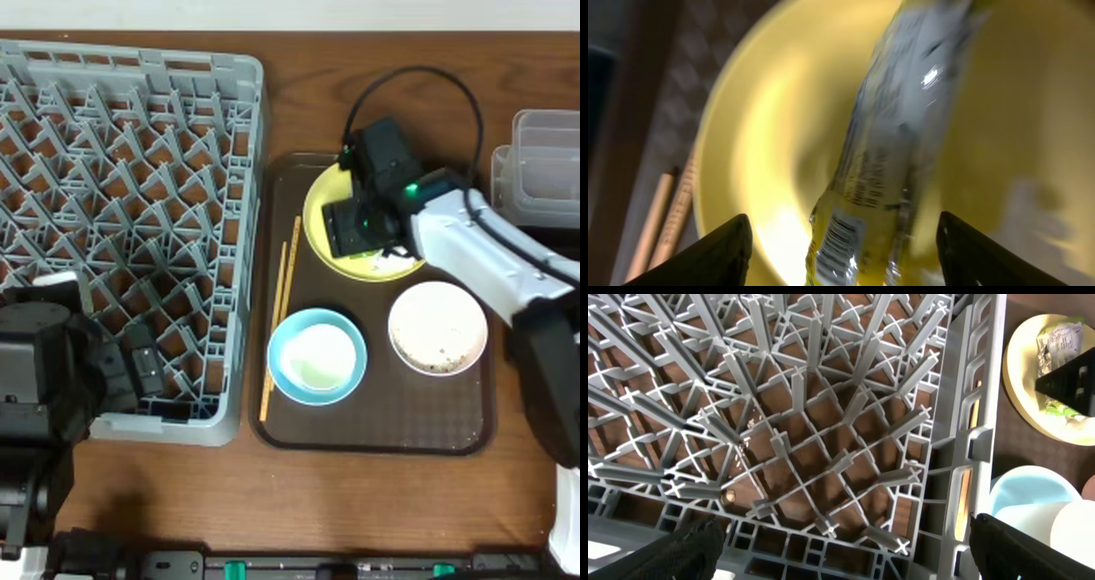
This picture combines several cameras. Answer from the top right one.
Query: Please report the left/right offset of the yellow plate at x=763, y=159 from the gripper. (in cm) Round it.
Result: left: 4 centimeters
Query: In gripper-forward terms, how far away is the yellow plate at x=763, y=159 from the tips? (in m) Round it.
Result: ~0.03 meters
